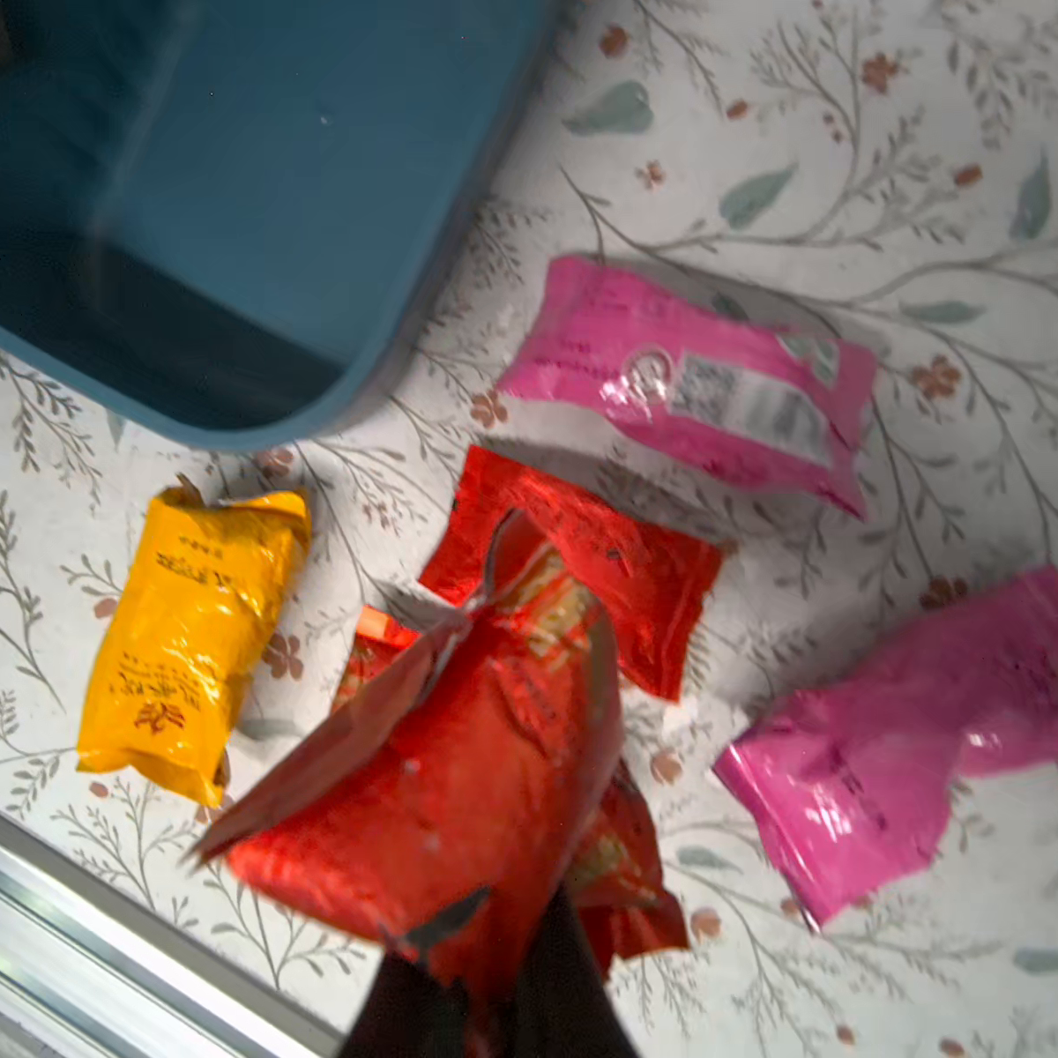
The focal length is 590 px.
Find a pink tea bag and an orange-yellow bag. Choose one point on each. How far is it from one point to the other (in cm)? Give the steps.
Pink tea bag: pixel (744, 398), depth: about 17.2 cm
Orange-yellow bag: pixel (221, 556), depth: about 20.1 cm
Gap across the image: about 17.1 cm
Depth gap = 20.1 - 17.2 = 2.9 cm
Distance = sqrt(gap across the image^2 + depth gap^2) = sqrt(17.1^2 + 2.9^2) = 17.3 cm
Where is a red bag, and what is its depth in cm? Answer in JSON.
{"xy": [644, 567], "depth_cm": 20.3}
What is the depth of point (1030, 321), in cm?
21.5
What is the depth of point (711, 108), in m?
0.22
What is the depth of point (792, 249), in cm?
22.2
